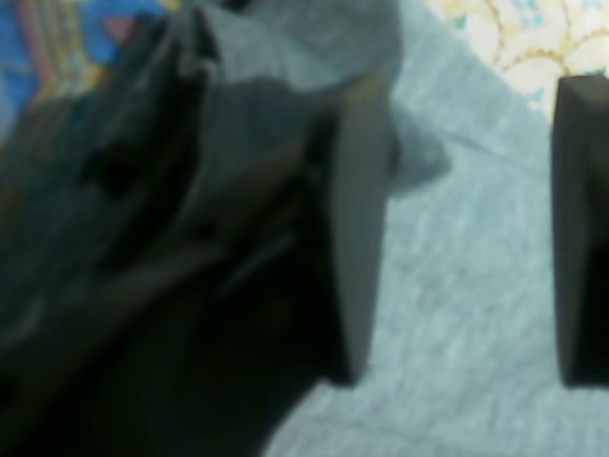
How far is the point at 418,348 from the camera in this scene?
187mm

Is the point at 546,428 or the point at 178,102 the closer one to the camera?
the point at 178,102

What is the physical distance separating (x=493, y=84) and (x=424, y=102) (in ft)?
0.07

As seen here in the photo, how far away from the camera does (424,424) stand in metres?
0.19

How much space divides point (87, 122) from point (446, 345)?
10.0 cm

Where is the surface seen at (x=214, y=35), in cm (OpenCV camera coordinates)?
(-1.6, -3.7, 14.6)

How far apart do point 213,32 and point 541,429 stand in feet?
0.49

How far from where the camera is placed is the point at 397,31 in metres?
0.16

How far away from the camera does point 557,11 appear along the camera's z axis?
0.20m

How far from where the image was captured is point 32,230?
0.14m

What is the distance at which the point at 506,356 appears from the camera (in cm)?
19.6

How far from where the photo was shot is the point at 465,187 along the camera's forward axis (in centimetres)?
18.2

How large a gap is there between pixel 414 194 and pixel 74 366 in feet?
0.39

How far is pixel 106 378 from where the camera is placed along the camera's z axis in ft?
0.23

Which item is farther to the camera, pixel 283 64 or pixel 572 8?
pixel 572 8

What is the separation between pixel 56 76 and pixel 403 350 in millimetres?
99

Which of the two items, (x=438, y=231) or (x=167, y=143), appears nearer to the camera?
(x=167, y=143)

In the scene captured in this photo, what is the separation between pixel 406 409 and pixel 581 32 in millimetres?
123

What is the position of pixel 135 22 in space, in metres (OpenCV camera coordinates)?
(-0.031, -0.041, 0.152)

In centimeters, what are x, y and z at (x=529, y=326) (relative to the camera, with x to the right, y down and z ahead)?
(6.2, 2.8, 19.6)

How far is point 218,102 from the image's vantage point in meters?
0.14
